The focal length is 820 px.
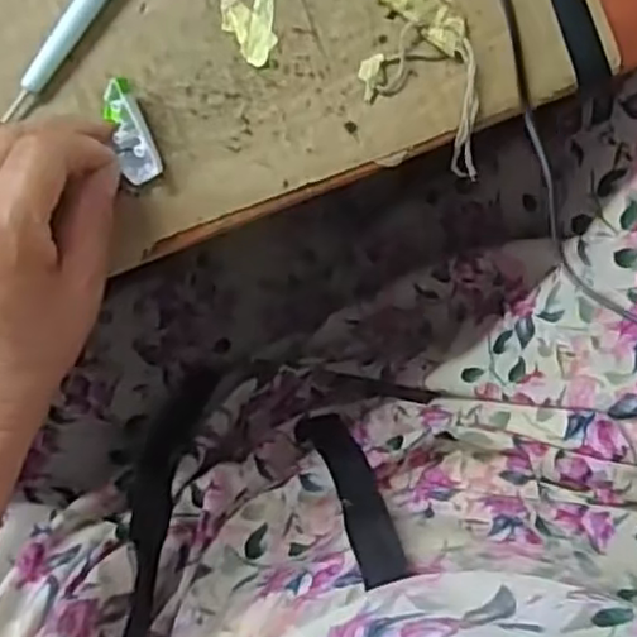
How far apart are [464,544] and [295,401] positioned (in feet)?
0.823

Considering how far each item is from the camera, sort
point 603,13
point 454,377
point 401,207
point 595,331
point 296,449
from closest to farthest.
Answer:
point 603,13 → point 595,331 → point 454,377 → point 296,449 → point 401,207

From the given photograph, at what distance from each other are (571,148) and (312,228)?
0.302m

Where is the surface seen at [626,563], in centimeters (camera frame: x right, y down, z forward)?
(16.0, 12.7, 41.4)

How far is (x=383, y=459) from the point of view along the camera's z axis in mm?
487

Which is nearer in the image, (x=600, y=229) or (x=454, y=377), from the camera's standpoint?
(x=600, y=229)

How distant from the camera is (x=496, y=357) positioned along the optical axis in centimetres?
50.0

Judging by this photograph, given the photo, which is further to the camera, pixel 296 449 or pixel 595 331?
pixel 296 449

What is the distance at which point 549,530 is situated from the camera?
415 mm

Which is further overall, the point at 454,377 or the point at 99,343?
the point at 99,343

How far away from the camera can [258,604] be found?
1.347 ft

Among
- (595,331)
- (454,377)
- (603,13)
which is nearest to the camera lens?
(603,13)

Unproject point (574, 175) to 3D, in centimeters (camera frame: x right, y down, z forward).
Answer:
(15.5, -8.7, 47.3)

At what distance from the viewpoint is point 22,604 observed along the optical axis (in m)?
0.487

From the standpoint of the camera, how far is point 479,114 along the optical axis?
380 millimetres

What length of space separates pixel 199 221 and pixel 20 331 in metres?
0.097

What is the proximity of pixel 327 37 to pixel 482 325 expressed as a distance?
0.223 metres

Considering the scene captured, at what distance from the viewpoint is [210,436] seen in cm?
56.7

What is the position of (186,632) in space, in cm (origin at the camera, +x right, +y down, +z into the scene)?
(-6.2, 15.4, 43.5)

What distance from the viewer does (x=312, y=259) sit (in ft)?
2.387

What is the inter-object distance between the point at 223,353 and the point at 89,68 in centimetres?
32.7

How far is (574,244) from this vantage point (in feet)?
1.502

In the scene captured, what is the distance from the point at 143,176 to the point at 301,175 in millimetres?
71
